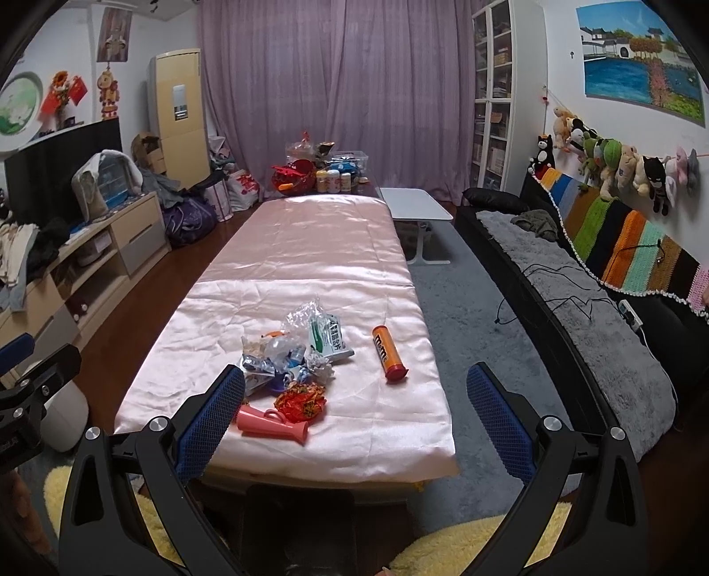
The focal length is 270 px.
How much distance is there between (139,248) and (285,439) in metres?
1.716

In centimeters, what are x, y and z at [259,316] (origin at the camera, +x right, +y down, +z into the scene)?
(-18.5, 4.9, 51.4)

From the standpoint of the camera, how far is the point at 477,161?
206.0 centimetres

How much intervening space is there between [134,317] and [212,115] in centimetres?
202.3

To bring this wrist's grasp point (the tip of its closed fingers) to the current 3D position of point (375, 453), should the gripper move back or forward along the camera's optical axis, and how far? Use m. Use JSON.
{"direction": "forward", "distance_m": 0.168}

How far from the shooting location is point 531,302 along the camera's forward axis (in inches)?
36.34

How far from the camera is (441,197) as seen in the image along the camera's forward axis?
2.438 meters

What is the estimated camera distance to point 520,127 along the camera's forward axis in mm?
1404

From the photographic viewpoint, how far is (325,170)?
46.88 inches

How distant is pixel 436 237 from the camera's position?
5.598 feet

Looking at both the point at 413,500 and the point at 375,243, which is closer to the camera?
the point at 413,500

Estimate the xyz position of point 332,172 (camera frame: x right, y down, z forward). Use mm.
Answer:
(-99, -550, 1171)

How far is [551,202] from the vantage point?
1.315 meters

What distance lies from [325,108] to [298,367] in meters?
2.380

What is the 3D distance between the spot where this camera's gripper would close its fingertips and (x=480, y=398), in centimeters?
6.1

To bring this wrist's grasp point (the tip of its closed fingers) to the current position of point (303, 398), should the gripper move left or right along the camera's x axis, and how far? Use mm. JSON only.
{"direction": "left", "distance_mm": 66}

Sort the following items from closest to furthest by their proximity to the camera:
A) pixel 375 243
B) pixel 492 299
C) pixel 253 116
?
pixel 375 243, pixel 492 299, pixel 253 116

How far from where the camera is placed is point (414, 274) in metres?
1.354

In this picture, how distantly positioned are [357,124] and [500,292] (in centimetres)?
185.7

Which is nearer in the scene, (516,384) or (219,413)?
(219,413)

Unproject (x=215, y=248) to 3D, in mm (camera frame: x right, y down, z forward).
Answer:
(-952, -298, 1692)

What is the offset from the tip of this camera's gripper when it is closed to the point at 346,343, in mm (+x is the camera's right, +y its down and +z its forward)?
(-14, 51, 328)

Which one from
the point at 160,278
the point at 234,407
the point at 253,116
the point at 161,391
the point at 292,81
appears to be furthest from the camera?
the point at 253,116

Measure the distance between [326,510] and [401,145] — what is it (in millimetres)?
2548

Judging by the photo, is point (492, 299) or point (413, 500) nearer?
point (413, 500)

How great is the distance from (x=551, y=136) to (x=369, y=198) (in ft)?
4.981

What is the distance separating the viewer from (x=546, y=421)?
6.3cm
